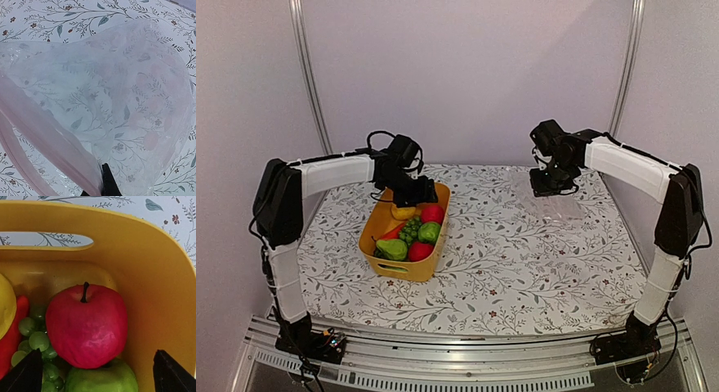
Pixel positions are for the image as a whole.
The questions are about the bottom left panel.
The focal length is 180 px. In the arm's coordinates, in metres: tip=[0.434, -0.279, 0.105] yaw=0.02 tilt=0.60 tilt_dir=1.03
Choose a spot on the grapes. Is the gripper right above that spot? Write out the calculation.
Grapes: pixel (34, 340)
Spot straight below the gripper: (83, 343)
Error right in the image ≈ -0.037 m
Error up in the image ≈ -0.006 m
Image right, in the arm's axes = (cos(yaw), sin(yaw)) = (cos(0.02), sin(0.02)) = (1.000, 0.020)
Image up, in the arm's axes = (-sin(yaw), cos(yaw)) = (-0.020, 1.000)
Move = error right · image right + error up · image up = -0.037 · (1.000, 0.020) + (-0.006) · (-0.020, 1.000) = (-0.037, -0.007) m
Goal = tip + move = (0.434, -0.279) + (-0.037, -0.007) = (0.397, -0.286) m
Distance to move = √((-0.037)² + (-0.007)²) = 0.038 m
Lined up (within 0.02 m)? 0.038 ≥ 0.02, so no
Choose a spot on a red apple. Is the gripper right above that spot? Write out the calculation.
Red apple: pixel (86, 324)
Spot straight below the gripper: (83, 343)
Error right in the image ≈ 0.001 m
Error up in the image ≈ 0.014 m
Image right, in the arm's axes = (cos(yaw), sin(yaw)) = (cos(0.02), sin(0.02)) = (1.000, 0.020)
Image up, in the arm's axes = (-sin(yaw), cos(yaw)) = (-0.020, 1.000)
Move = error right · image right + error up · image up = 0.001 · (1.000, 0.020) + 0.014 · (-0.020, 1.000) = (0.001, 0.014) m
Goal = tip + move = (0.434, -0.279) + (0.001, 0.014) = (0.435, -0.265) m
Distance to move = √(0.001² + 0.014²) = 0.014 m
Lined up (within 0.02 m)? 0.014 < 0.02, so yes
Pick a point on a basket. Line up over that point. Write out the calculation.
Basket: pixel (161, 283)
Spot straight below the gripper: (83, 343)
Error right in the image ≈ 0.054 m
Error up in the image ≈ 0.043 m
Image right, in the arm's axes = (cos(yaw), sin(yaw)) = (cos(0.02), sin(0.02)) = (1.000, 0.020)
Image up, in the arm's axes = (-sin(yaw), cos(yaw)) = (-0.020, 1.000)
Move = error right · image right + error up · image up = 0.054 · (1.000, 0.020) + 0.043 · (-0.020, 1.000) = (0.053, 0.044) m
Goal = tip + move = (0.434, -0.279) + (0.053, 0.044) = (0.487, -0.235) m
Distance to move = √(0.053² + 0.044²) = 0.069 m
Lined up already (within 0.02 m)? 0.069 ≥ 0.02, so no
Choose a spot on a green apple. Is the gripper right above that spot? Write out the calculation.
Green apple: pixel (94, 381)
Spot straight below the gripper: (83, 343)
Error right in the image ≈ 0.010 m
Error up in the image ≈ -0.041 m
Image right, in the arm's axes = (cos(yaw), sin(yaw)) = (cos(0.02), sin(0.02)) = (1.000, 0.020)
Image up, in the arm's axes = (-sin(yaw), cos(yaw)) = (-0.020, 1.000)
Move = error right · image right + error up · image up = 0.010 · (1.000, 0.020) + (-0.041) · (-0.020, 1.000) = (0.011, -0.041) m
Goal = tip + move = (0.434, -0.279) + (0.011, -0.041) = (0.445, -0.320) m
Distance to move = √(0.011² + (-0.041)²) = 0.042 m
Lined up (within 0.02 m)? 0.042 ≥ 0.02, so no
